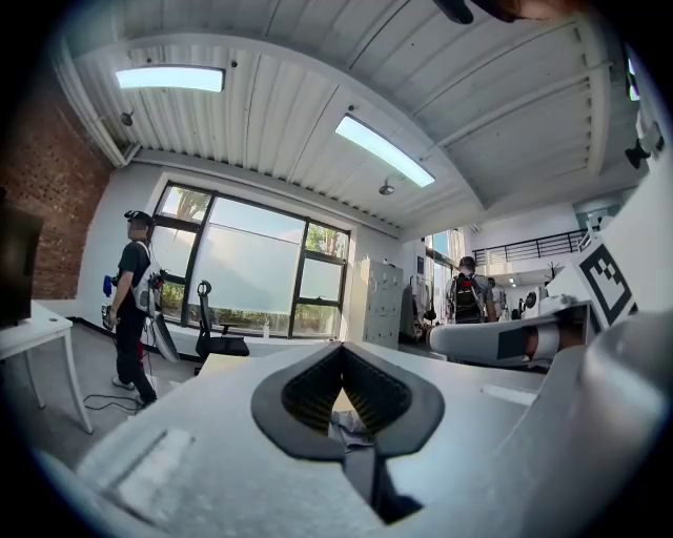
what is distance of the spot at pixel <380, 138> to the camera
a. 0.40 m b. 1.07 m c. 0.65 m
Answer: b
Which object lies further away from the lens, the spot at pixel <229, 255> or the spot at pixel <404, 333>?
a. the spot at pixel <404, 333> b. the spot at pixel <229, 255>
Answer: a
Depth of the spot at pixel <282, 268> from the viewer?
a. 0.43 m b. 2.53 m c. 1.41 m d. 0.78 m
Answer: b
